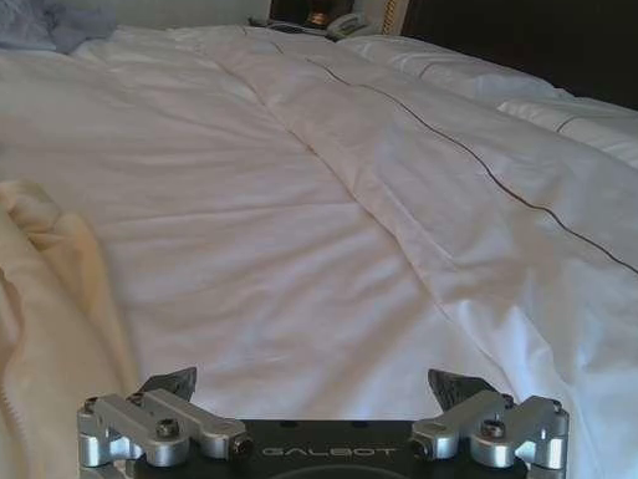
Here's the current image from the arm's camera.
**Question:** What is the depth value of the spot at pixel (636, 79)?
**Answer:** Roughly 137.6 centimeters from the viewpoint.

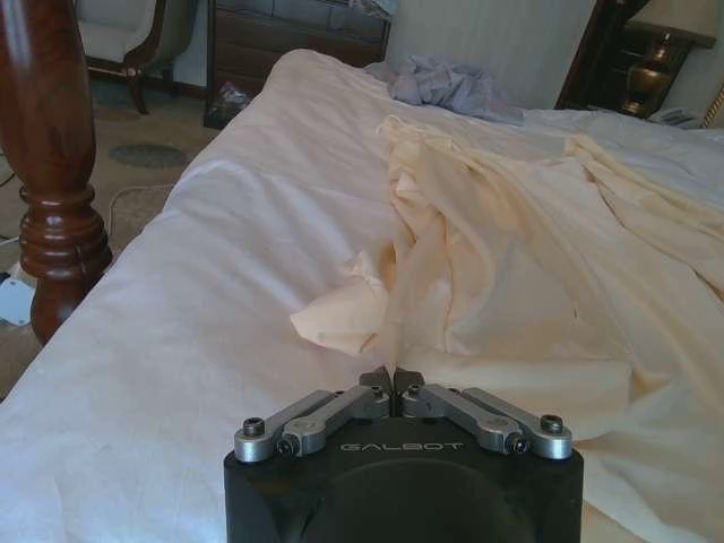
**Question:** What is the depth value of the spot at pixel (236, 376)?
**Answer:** Roughly 22.9 centimeters from the viewpoint.

